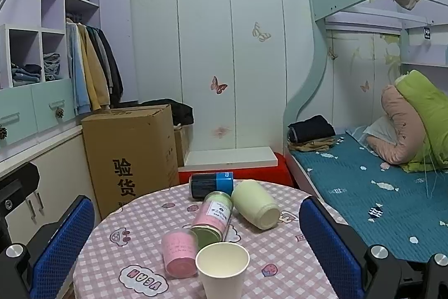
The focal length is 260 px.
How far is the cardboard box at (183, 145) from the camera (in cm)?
177.6
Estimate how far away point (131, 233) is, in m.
0.510
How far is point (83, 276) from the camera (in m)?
0.371
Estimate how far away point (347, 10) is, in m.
1.250
